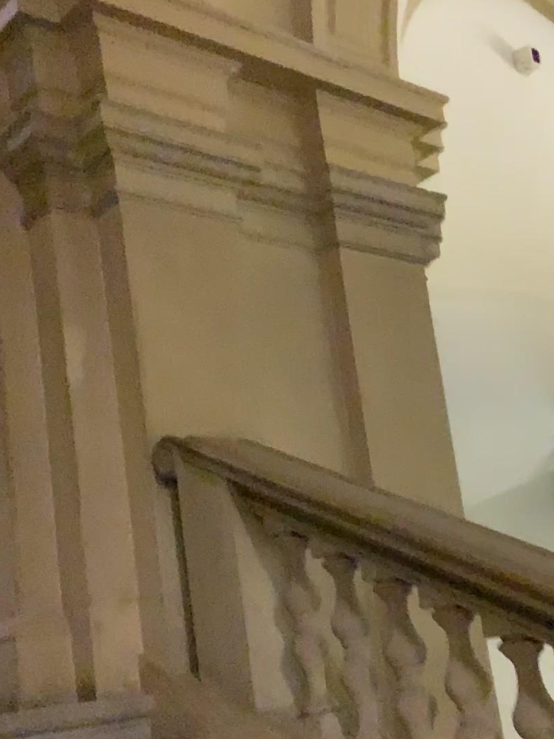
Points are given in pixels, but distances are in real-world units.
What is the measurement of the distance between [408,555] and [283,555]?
2.25ft

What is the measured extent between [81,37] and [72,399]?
137 cm

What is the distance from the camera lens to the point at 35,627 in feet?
11.8

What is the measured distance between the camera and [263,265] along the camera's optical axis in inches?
174

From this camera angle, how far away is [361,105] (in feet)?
15.9

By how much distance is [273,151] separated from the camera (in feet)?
15.0

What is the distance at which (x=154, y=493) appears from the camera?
368 centimetres

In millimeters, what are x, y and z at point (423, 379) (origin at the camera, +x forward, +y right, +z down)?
(4689, 625, 43)

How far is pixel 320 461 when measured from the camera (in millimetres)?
4467

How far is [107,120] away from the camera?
4033 millimetres

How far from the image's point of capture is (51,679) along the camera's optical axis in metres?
3.57

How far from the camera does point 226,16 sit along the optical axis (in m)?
4.48

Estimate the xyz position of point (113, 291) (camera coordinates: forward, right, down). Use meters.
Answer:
(3.92, -0.58, -0.27)

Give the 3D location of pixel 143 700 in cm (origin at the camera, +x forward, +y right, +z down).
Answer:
(356, -44, 108)
